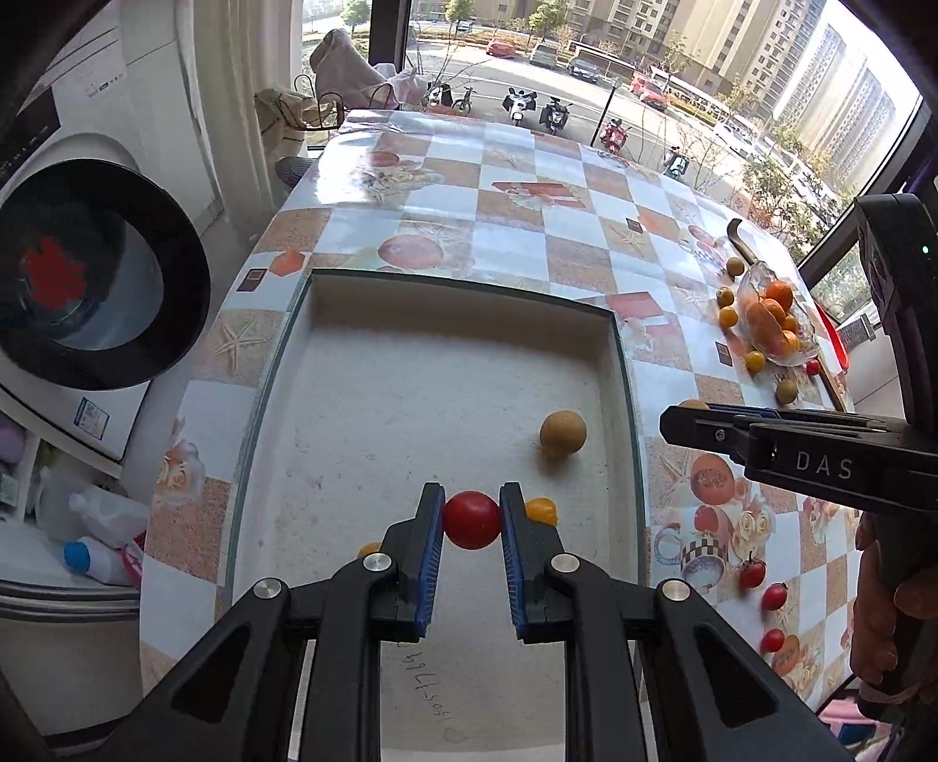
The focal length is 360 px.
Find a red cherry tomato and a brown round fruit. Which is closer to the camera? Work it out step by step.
Red cherry tomato: pixel (470, 514), depth ≈ 10.4 cm
Brown round fruit: pixel (561, 429), depth ≈ 19.9 cm
Depths: 10.4 < 19.9
Answer: red cherry tomato
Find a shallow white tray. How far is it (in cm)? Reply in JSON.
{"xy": [405, 382], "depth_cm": 22.2}
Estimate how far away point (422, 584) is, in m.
0.071
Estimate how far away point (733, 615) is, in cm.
18.4
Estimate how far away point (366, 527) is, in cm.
18.1
